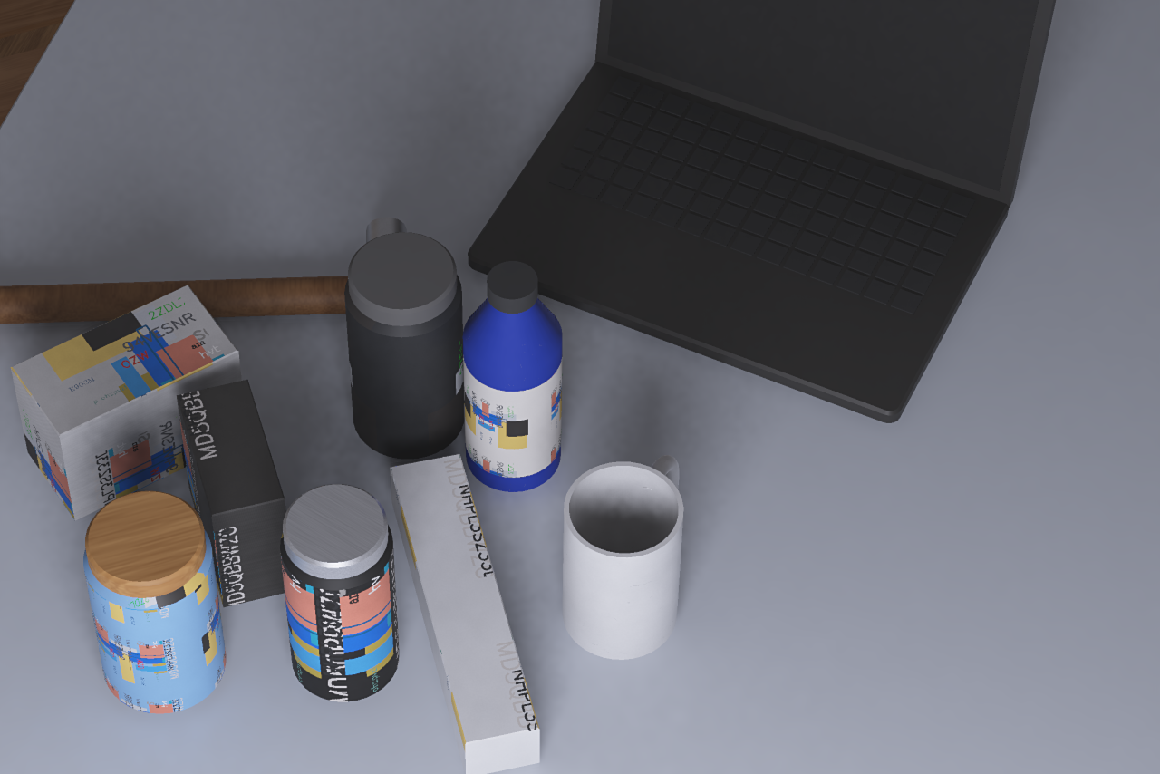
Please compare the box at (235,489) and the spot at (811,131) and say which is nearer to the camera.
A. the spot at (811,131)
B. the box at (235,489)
B. the box at (235,489)
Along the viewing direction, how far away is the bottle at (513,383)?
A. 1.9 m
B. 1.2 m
A. 1.9 m
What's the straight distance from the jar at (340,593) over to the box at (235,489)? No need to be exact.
0.1 m
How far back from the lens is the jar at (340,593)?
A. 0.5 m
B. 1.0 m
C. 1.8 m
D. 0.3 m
C. 1.8 m
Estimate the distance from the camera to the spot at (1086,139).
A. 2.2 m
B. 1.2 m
A. 2.2 m
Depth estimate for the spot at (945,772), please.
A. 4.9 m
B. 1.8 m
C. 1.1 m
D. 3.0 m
B. 1.8 m
